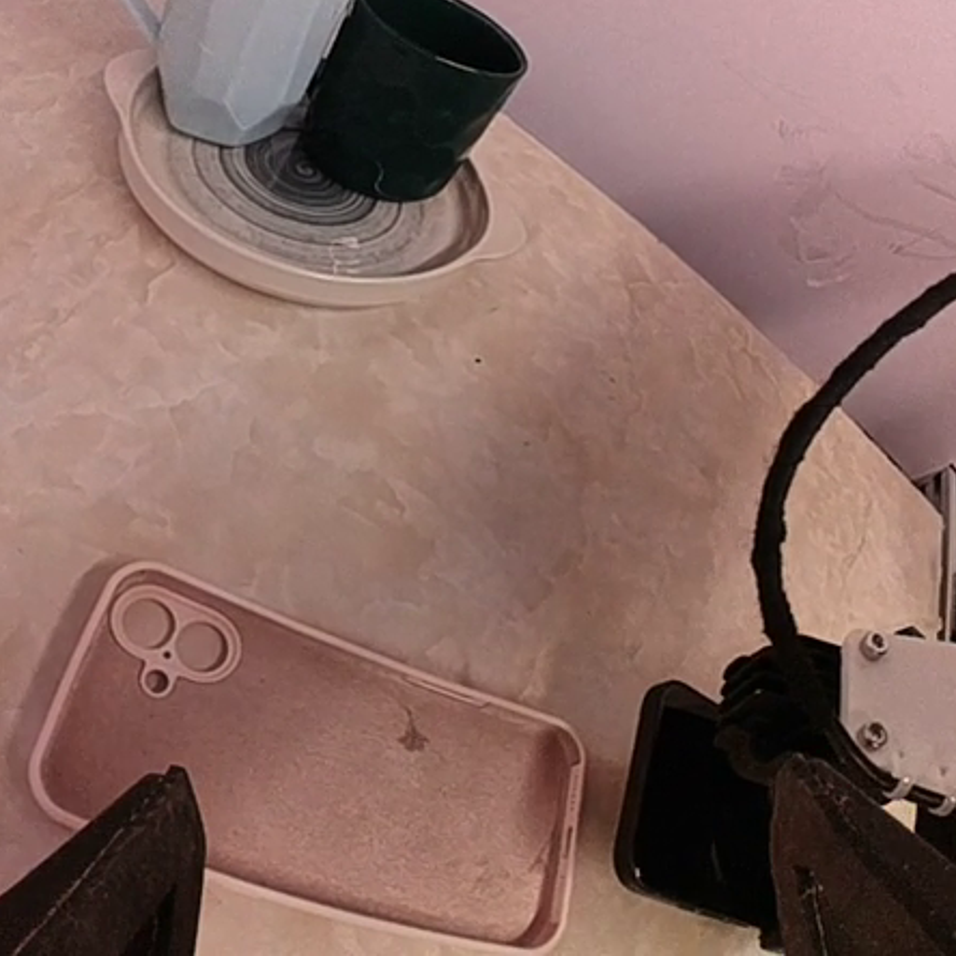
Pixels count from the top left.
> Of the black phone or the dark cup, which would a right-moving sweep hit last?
the black phone
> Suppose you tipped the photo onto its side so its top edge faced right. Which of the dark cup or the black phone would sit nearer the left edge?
the black phone
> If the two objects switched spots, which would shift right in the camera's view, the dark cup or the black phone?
the dark cup
